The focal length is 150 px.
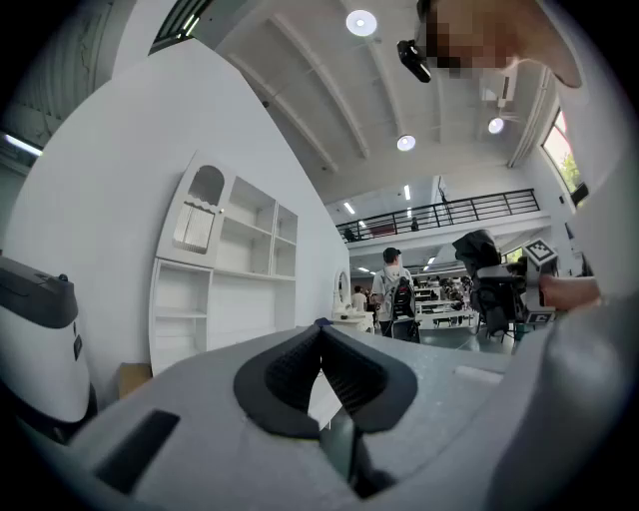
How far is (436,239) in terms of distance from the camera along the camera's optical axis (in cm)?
381.8

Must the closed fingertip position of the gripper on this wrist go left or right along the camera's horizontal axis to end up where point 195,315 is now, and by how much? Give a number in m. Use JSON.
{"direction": "left", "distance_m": 0.628}

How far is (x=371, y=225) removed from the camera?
16.843 feet

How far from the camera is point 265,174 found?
142.5 cm

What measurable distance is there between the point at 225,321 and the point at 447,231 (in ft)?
17.641

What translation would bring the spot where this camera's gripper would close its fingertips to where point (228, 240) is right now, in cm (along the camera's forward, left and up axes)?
(93.3, 70.2, 14.7)

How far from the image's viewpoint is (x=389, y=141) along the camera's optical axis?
4434 millimetres

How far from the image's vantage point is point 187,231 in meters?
0.607

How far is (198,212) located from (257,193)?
527 millimetres

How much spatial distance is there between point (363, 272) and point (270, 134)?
629.2 centimetres

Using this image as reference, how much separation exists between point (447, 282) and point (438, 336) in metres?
1.570

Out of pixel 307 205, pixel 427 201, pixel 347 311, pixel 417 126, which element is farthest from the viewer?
pixel 427 201

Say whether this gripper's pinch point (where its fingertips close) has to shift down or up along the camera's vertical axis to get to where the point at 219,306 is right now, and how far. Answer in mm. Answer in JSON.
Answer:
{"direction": "down", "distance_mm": 337}

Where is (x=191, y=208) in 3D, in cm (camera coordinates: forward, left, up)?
(62.7, 66.6, 23.0)

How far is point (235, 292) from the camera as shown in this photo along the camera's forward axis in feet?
3.462

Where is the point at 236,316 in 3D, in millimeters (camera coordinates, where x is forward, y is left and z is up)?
(1020, 640, -497)

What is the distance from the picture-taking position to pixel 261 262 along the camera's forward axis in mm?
1118

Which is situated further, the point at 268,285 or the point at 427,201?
the point at 427,201

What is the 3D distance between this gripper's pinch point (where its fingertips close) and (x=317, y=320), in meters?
1.961

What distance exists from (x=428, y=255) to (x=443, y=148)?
13.561 ft

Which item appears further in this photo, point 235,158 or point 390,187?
point 390,187

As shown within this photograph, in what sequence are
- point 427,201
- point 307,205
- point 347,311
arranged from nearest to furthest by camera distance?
1. point 307,205
2. point 347,311
3. point 427,201

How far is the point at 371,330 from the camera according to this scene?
2494 millimetres

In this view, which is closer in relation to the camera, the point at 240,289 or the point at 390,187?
the point at 240,289

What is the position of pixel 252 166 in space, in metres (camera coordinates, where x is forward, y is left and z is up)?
(1.276, 0.653, 0.838)

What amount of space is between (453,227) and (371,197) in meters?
3.191

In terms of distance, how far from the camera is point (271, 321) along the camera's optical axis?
1293 millimetres
